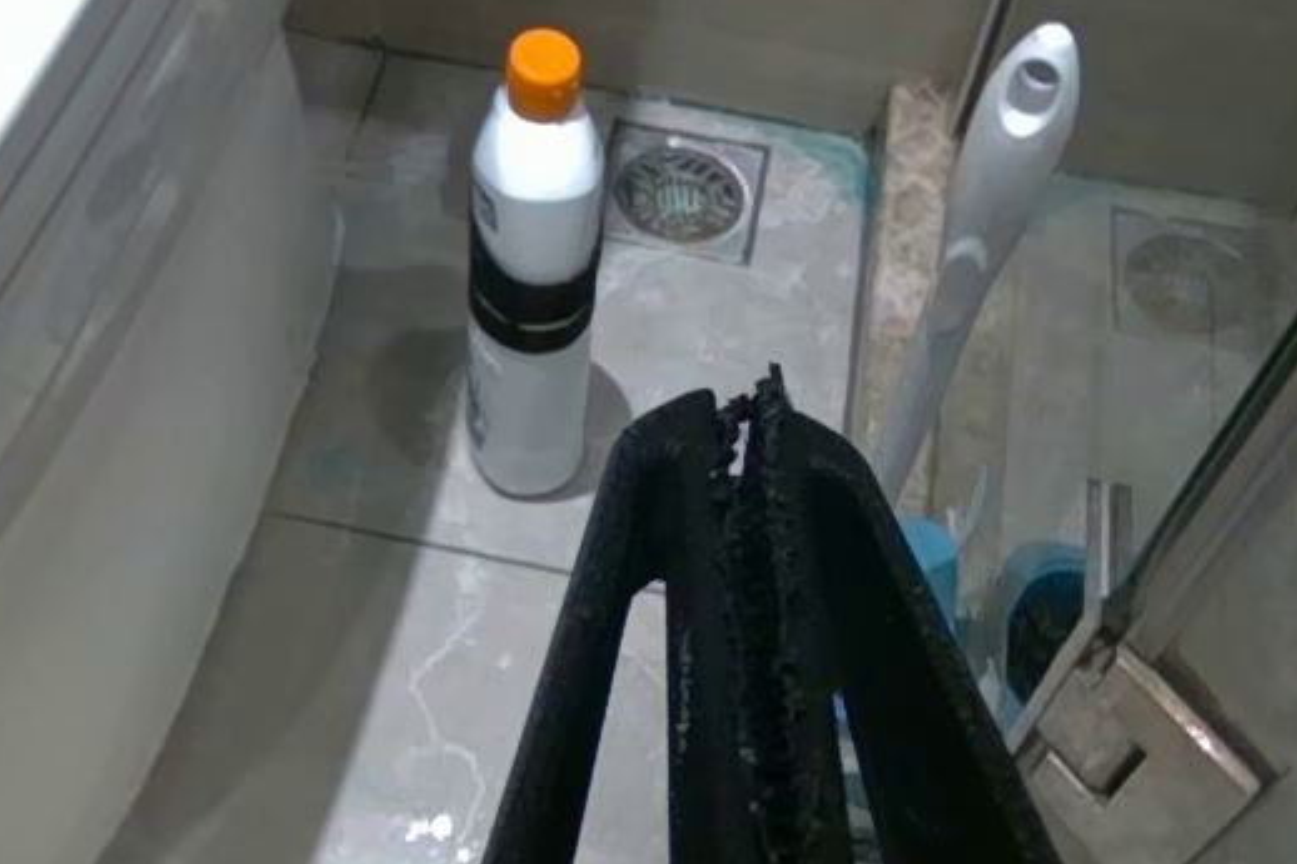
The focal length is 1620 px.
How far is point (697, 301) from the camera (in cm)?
92.8
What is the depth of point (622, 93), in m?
0.991
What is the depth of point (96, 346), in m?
0.494
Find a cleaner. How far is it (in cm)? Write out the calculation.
Pixel: (537, 141)
Edge pixels: (469, 260), (596, 265)
Apparent span = √((596 - 469)² + (265 - 260)²) = 127 px
Real span ≈ 5.6 cm
Distance from the camera = focal length × real span / apparent span = 1620 × 5.6 / 127 = 71.4 cm
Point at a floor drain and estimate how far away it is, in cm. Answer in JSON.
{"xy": [682, 179], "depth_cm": 97.0}
